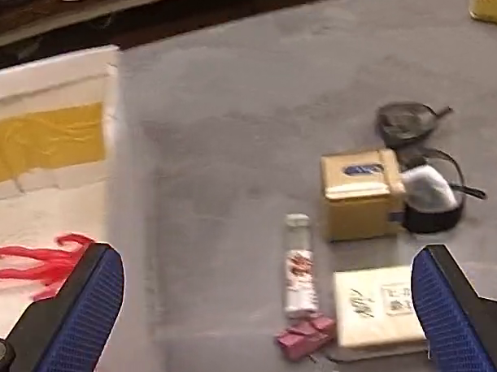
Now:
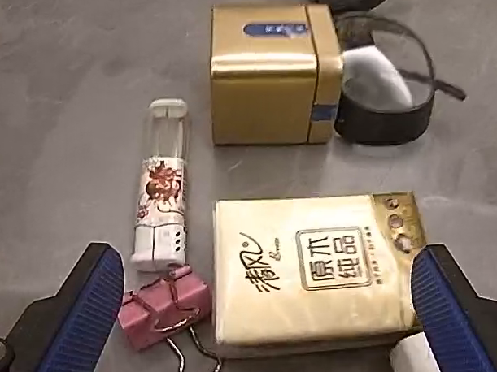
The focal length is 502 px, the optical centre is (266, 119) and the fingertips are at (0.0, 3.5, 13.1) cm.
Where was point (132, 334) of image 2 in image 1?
[289, 351]
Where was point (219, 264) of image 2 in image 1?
[338, 307]
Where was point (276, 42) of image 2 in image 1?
[363, 178]
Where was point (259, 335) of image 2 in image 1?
[362, 341]
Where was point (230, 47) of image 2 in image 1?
[336, 183]
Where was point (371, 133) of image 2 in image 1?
[425, 225]
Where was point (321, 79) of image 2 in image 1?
[392, 198]
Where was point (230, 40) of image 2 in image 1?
[336, 178]
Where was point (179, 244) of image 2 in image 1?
[314, 300]
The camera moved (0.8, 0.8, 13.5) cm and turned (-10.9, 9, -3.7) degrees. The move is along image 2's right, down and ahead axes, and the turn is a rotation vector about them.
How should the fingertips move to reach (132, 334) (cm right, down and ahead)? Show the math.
Match in image 1: (289, 351)
Lens distortion: too large to triangulate
Estimated depth ≈ 15.1 cm
Right of the camera ≈ -4.4 cm
Down from the camera ≈ 7.1 cm
Offset = (right, down, depth) - fingertips = (-4.4, 7.1, 15.1) - (0.0, 3.5, 13.1) = (-4.4, 3.6, 2.0) cm
Between the fingers? no
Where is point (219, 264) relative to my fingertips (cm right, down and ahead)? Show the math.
Match in image 1: (338, 307)
Lens distortion: too large to triangulate
Estimated depth ≈ 15.6 cm
Right of the camera = (x - centre x) · depth / focal length = (219 - 266) · 15.6 / 502 = -1.5 cm
Down from the camera = (y - centre y) · depth / focal length = (264 - 119) · 15.6 / 502 = 4.5 cm
Offset = (right, down, depth) - fingertips = (-1.5, 4.5, 15.6) - (0.0, 3.5, 13.1) = (-1.5, 1.0, 2.5) cm
Between the fingers? no
